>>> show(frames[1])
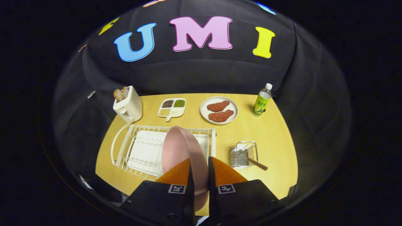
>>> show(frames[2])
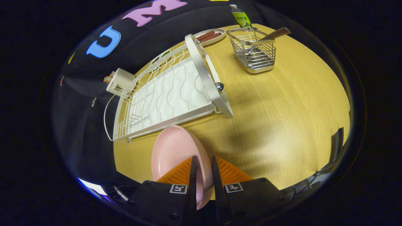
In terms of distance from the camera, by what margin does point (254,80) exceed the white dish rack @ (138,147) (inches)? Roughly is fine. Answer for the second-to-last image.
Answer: 10 in
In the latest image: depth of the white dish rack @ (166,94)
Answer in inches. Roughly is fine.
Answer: 11 in
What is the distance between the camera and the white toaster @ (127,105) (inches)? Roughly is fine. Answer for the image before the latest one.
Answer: 16 in
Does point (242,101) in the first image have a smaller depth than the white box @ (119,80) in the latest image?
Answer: no
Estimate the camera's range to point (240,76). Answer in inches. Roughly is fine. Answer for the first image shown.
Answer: 25 in
